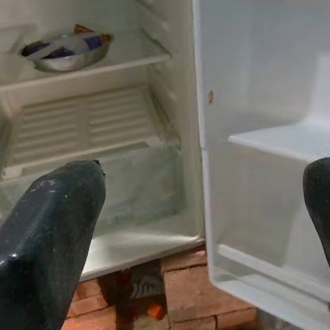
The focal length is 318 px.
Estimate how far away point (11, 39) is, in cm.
66.5
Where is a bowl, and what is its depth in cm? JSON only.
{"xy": [68, 63], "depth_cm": 54.0}
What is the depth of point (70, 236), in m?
0.07
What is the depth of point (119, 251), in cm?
74.9
